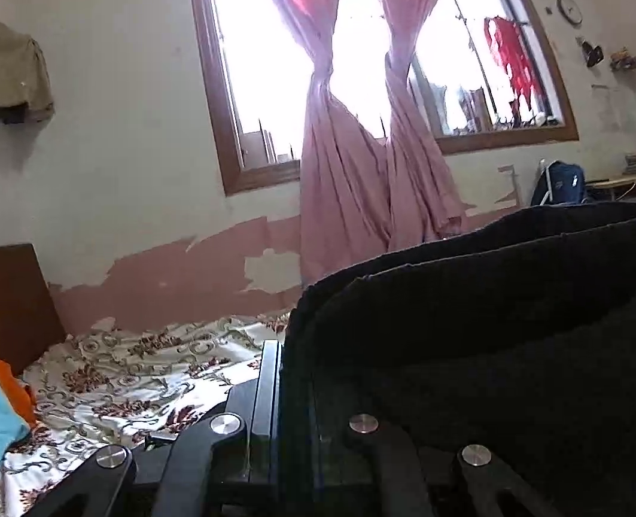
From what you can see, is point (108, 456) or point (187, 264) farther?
point (187, 264)

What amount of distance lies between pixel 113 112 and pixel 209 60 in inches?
17.18

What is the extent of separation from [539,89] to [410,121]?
842mm

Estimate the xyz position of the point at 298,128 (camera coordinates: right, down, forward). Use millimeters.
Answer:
(-70, -509, 1387)

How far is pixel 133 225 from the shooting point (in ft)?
4.253

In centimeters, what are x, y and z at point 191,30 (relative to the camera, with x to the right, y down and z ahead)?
(-50.0, -93.8, 124.5)

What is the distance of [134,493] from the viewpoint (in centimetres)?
5.7

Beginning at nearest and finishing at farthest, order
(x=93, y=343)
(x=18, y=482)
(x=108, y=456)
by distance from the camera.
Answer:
(x=108, y=456) → (x=18, y=482) → (x=93, y=343)

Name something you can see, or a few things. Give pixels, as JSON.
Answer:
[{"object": "big dark jacket", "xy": [535, 332]}]

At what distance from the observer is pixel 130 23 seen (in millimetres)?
1203

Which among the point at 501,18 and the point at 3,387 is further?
the point at 501,18

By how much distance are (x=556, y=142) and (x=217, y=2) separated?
5.494 feet

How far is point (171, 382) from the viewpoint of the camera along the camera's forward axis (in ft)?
2.851

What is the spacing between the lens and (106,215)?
1.275m

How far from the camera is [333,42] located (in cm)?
130.6

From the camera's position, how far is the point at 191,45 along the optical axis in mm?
1253

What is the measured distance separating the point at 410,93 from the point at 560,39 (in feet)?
3.496

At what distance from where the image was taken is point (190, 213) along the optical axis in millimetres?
1323
